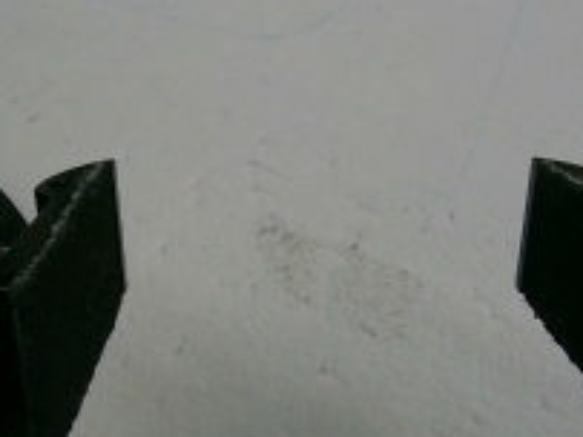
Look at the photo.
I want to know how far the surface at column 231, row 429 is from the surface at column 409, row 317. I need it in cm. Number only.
5.4
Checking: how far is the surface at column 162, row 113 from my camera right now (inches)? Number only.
8.6
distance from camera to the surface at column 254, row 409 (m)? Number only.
0.153
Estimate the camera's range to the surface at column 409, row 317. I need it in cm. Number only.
16.9
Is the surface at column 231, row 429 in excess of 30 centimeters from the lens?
nope
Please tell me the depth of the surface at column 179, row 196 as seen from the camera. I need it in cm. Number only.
19.5
